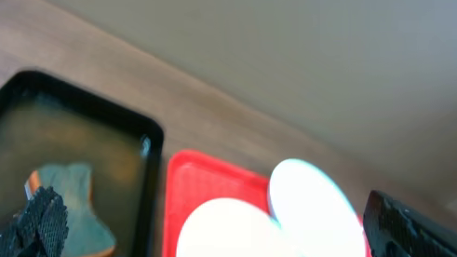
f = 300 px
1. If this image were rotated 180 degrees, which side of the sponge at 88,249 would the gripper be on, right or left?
left
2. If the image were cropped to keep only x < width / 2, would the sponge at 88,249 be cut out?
no
